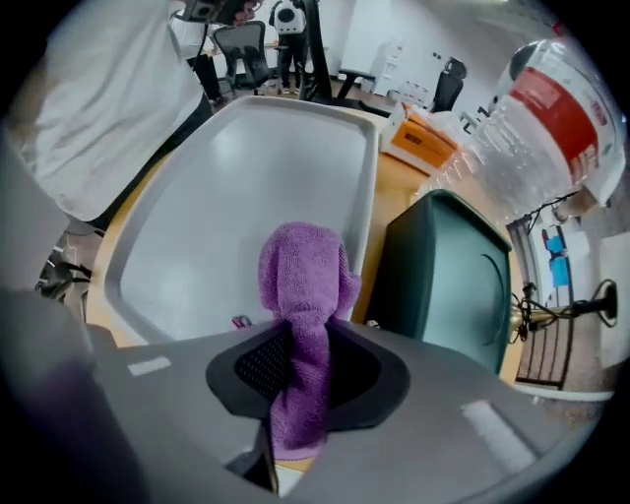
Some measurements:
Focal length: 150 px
The distance between the camera and the cloth seen at 300,277 comes out to 0.101 meters.
The distance from the camera to the tray seen at 227,198 is 0.147 meters.
The spot at pixel 277,255 is at a depth of 0.107 meters.
